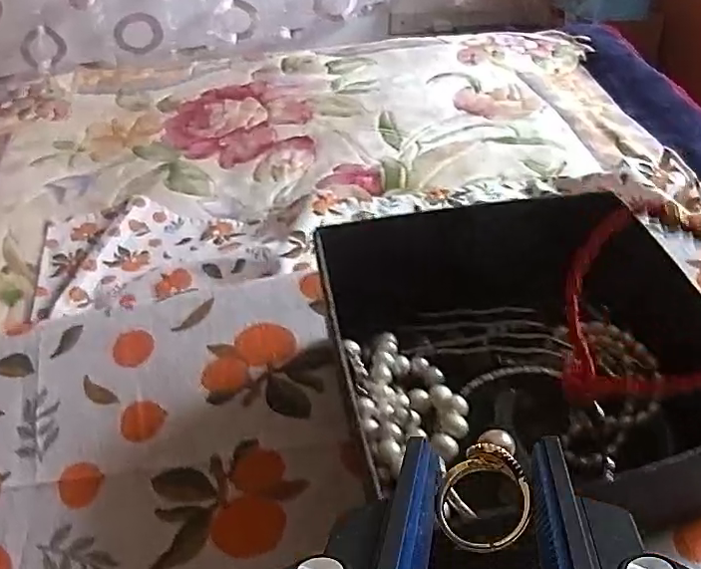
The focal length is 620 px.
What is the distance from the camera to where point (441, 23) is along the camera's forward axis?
198.5 cm

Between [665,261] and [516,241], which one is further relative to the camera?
[516,241]

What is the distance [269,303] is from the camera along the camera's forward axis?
28.5cm

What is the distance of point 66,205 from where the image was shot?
853mm

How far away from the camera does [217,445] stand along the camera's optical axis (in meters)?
0.228

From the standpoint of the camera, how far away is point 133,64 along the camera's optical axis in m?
1.860

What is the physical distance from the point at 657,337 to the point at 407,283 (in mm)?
101

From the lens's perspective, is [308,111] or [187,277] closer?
[187,277]

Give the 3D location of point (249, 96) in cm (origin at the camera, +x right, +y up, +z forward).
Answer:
(-19.8, 34.7, 110.3)

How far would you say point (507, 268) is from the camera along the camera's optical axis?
248 millimetres

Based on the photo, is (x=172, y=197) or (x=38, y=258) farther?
(x=172, y=197)

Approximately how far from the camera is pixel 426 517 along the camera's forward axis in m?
0.097

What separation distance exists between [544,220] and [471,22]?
1.991 metres

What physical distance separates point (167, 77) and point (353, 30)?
95.3 centimetres

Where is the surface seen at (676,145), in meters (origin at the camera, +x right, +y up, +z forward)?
(0.551, 0.247, 0.931)

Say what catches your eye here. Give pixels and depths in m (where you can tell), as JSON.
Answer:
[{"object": "orange-print bed sheet", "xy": [88, 483], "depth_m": 0.217}, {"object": "open black square box", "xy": [696, 453], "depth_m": 0.144}, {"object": "gold ring", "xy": [484, 495]}]

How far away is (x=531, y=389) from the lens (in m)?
0.204

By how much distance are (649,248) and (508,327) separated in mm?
66
